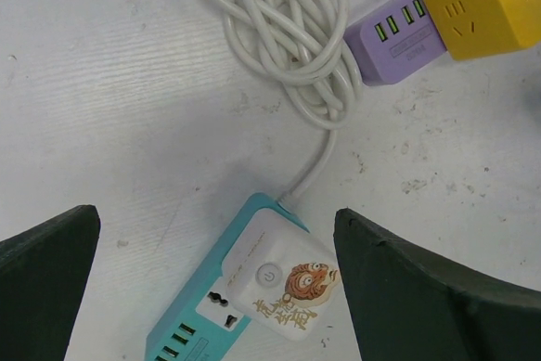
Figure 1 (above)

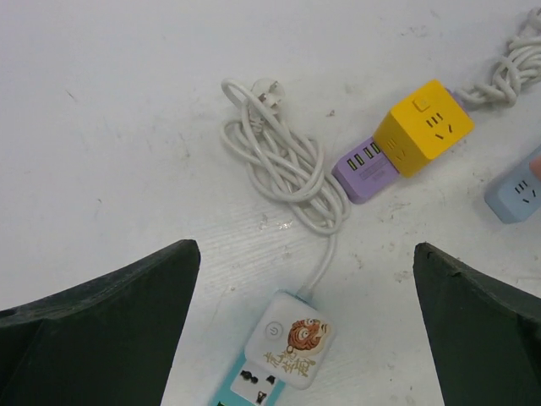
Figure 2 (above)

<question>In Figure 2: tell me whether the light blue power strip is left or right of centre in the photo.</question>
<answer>right</answer>
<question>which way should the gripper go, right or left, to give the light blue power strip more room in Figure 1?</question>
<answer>right</answer>
